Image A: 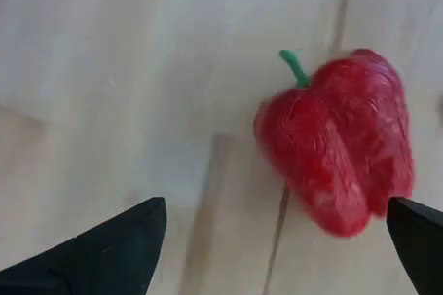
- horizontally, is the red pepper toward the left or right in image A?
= right
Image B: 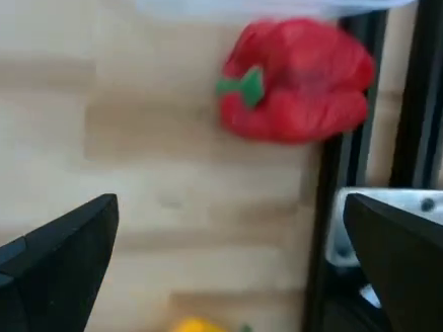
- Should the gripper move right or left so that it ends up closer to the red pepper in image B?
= right
